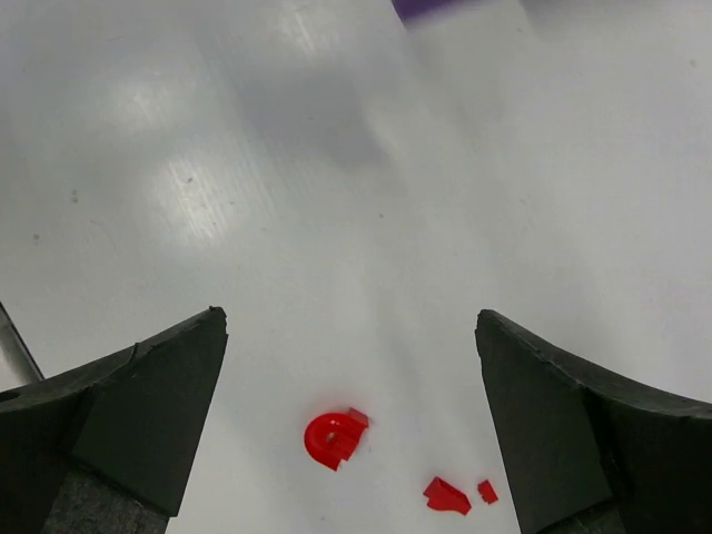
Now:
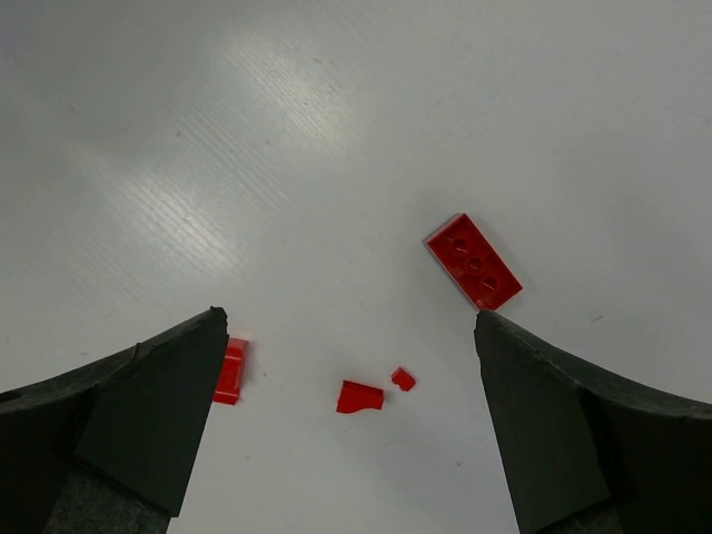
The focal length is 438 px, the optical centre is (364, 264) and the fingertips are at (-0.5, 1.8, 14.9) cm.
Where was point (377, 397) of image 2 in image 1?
[464, 503]
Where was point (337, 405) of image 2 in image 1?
[428, 499]
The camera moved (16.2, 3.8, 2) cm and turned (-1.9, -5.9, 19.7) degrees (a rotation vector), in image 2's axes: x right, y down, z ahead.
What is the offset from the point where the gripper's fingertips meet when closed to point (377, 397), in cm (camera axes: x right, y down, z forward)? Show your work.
Match in image 1: (464, 503)
Lens distortion: small
Corrected for the turn = (464, 503) rotated by (1.9, 5.9, -19.7) degrees = (585, 437)
Disparity in x = 585 − 377 = 208 px
Pixels from centre = 585 − 364 = 221 px
Depth = (focal length × move right − pixels from centre × move ahead) ÷ disparity = (438 × 16.2 − 221 × 2) ÷ 208 = (7095.6 − 442) ÷ 208 = 6653.6 ÷ 208 = 32.0 cm
Right of the camera = (x − centre x) × depth ÷ focal length = (377 − 364) × 32.0 ÷ 438 = 0.9 cm
Down from the camera = (y − centre y) × depth ÷ focal length = (397 − 264) × 32.0 ÷ 438 = 9.7 cm
From the fingertips = (right, down, depth) − fingertips = (0.9, 9.7, 32.0) − (-0.5, 1.8, 14.9) = (1.4, 7.9, 17.1) cm
If I closed now, would that point be between the fingertips? no
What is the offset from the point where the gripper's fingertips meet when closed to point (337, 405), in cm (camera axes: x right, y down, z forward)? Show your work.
Match in image 1: (428, 499)
Lens distortion: small
Corrected for the turn = (428, 499) rotated by (1.9, 5.9, -19.7) degrees = (547, 444)
Disparity in x = 547 − 337 = 210 px
Pixels from centre = 547 − 364 = 183 px
Depth = (focal length × move right − pixels from centre × move ahead) ÷ disparity = (438 × 16.2 − 183 × 2) ÷ 210 = (7095.6 − 366) ÷ 210 = 6729.6 ÷ 210 = 32.0 cm
Right of the camera = (x − centre x) × depth ÷ focal length = (337 − 364) × 32.0 ÷ 438 = -2.0 cm
Down from the camera = (y − centre y) × depth ÷ focal length = (405 − 264) × 32.0 ÷ 438 = 10.3 cm
From the fingertips = (right, down, depth) − fingertips = (-2.0, 10.3, 32.0) − (-0.5, 1.8, 14.9) = (-1.5, 8.5, 17.1) cm
If I closed now, would that point be between the fingertips? no
